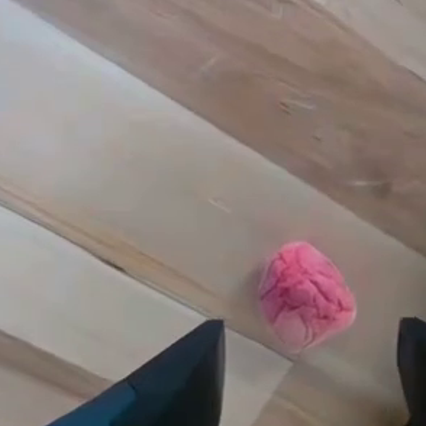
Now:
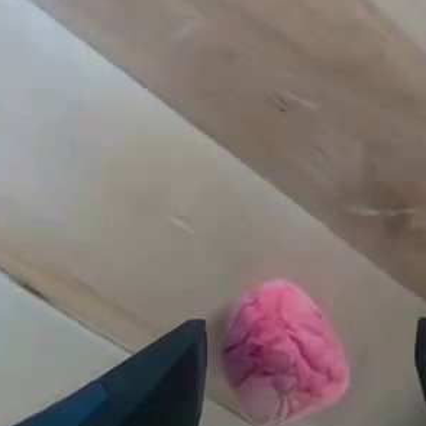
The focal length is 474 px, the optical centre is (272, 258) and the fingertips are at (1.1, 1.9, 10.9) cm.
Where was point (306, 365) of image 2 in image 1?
[323, 299]
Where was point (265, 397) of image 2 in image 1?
[295, 326]
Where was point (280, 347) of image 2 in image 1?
[302, 287]
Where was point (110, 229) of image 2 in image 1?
[165, 213]
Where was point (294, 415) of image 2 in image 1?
[318, 337]
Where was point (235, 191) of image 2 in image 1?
[256, 177]
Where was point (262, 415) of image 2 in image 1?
[294, 339]
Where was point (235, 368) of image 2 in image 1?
[271, 308]
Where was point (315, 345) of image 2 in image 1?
[328, 284]
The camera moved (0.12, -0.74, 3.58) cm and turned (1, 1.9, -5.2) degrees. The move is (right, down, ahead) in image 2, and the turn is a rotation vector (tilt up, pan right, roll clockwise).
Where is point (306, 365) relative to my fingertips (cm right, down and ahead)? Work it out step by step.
Match in image 1: (323, 299)
Lens distortion: small
Without the rotation = (323, 299) rotated by (-1, -1.9, 5.2) degrees = (303, 311)
Shift in y = 311 - 365 = -54 px
Pixels from centre = 311 - 258 = 53 px
Depth = (focal length · move down - pixels from centre · move ahead) / shift = (474 · (-0.74) - 53 · 3.58) / (-54) = (-350.76 - 189.74) / (-54) = -540.5 / (-54) = 10.0 cm
Right of the camera = (x - centre x) · depth / focal length = (306 - 272) · 10.0 / 474 = 0.7 cm
Down from the camera = (y - centre y) · depth / focal length = (365 - 258) · 10.0 / 474 = 2.3 cm
From the fingertips = (right, down, depth) - fingertips = (0.7, 2.3, 10.0) - (1.1, 1.9, 10.9) = (-0.4, 0.4, -0.9) cm
Would the fingertips close on that exact spot? yes
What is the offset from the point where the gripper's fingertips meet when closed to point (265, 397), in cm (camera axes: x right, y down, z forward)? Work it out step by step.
Match in image 1: (295, 326)
Lens distortion: small
Without the rotation = (295, 326) rotated by (-1, -1.9, 5.2) degrees = (273, 335)
Shift in y = 335 - 397 = -62 px
Pixels from centre = 335 - 258 = 77 px
Depth = (focal length · move down - pixels from centre · move ahead) / shift = (474 · (-0.74) - 77 · 3.58) / (-62) = (-350.76 - 275.66) / (-62) = -626.42 / (-62) = 10.1 cm
Right of the camera = (x - centre x) · depth / focal length = (265 - 272) · 10.1 / 474 = -0.1 cm
Down from the camera = (y - centre y) · depth / focal length = (397 - 258) · 10.1 / 474 = 3.0 cm
From the fingertips = (right, down, depth) - fingertips = (-0.1, 3.0, 10.1) - (1.1, 1.9, 10.9) = (-1.2, 1.1, -0.8) cm
Would the fingertips close on that exact spot? yes
